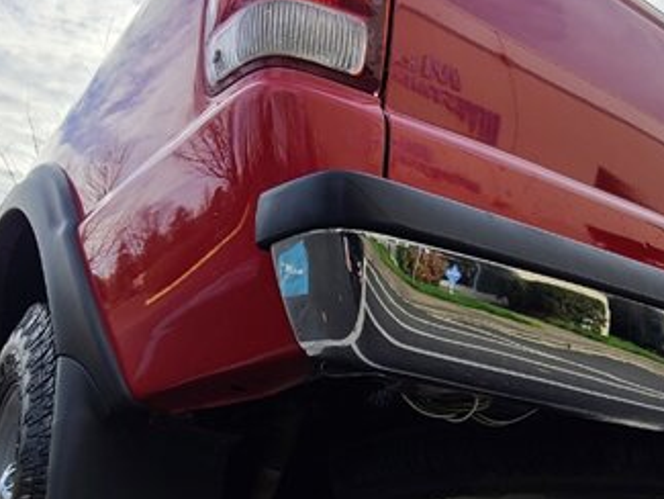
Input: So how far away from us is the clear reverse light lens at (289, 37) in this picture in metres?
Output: 1.31 meters.
